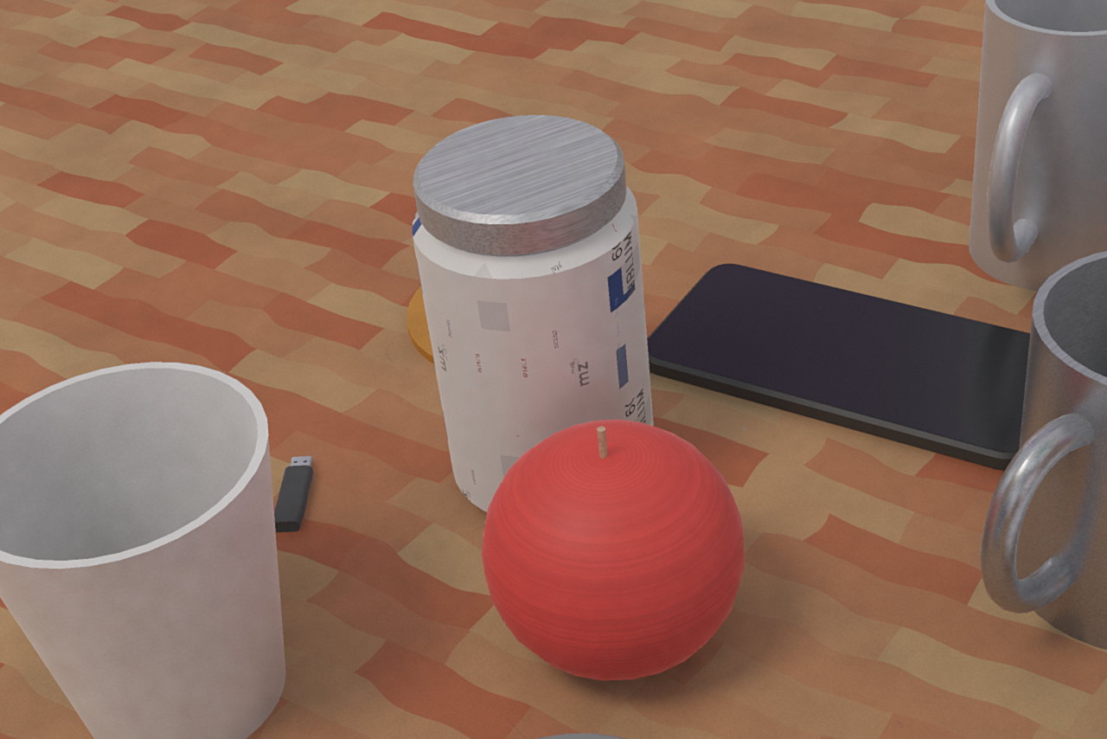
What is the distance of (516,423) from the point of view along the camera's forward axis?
534 millimetres

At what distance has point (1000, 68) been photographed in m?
0.613

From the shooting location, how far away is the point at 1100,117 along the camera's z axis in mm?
604

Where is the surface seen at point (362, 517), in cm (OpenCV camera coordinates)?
(-6.9, 5.3, 58.1)

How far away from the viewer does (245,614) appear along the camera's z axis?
47.2 centimetres

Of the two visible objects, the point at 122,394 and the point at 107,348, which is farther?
the point at 107,348

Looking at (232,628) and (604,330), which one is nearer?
(232,628)

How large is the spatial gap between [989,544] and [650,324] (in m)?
0.231

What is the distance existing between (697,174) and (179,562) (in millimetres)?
386

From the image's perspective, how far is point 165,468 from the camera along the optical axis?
516 millimetres

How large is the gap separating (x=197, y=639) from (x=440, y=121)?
41.6 cm

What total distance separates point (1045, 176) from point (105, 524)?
0.370m

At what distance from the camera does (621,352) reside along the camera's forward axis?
1.747 ft

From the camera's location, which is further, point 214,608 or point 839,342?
point 839,342

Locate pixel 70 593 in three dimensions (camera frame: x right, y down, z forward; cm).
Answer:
(-13.0, 6.0, 43.5)

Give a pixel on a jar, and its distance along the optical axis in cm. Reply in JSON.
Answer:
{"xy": [529, 288], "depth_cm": 50.2}

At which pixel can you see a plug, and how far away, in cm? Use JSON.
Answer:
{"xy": [293, 494], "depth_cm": 58.7}

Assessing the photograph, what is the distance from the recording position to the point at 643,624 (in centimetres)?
46.5

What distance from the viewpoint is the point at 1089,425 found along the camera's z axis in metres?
0.455
